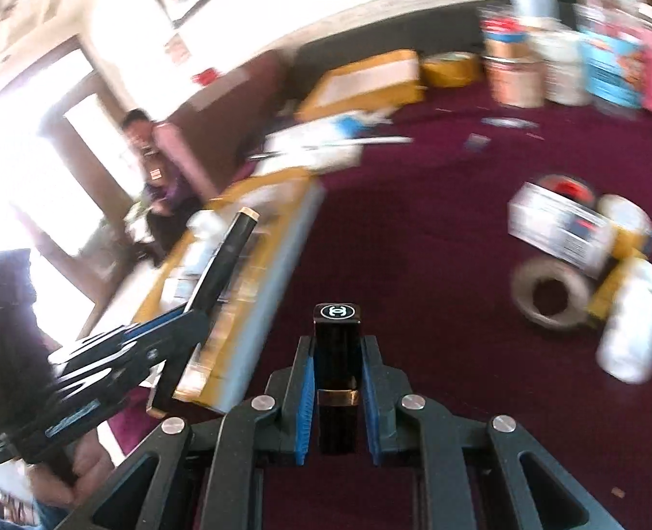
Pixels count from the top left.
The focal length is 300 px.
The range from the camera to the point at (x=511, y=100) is 31.7 centimeters.
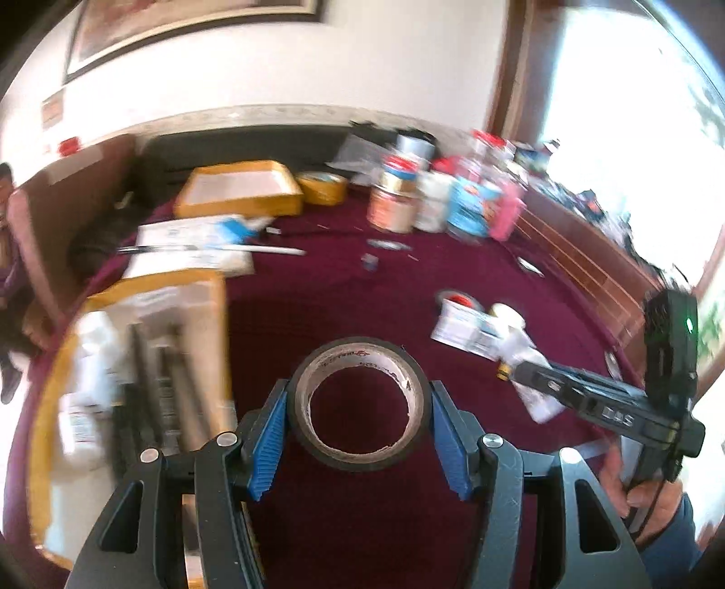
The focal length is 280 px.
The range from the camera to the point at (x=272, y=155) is 126.5 centimeters.
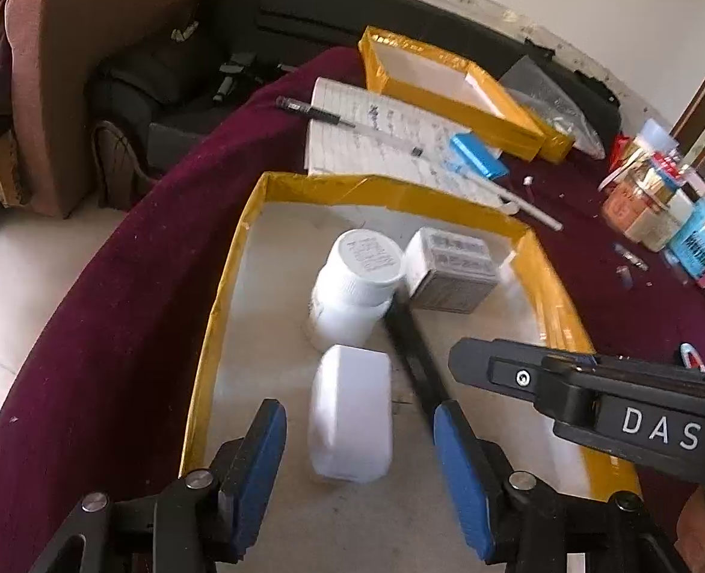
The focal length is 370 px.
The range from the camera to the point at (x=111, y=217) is 108.4 centimeters.
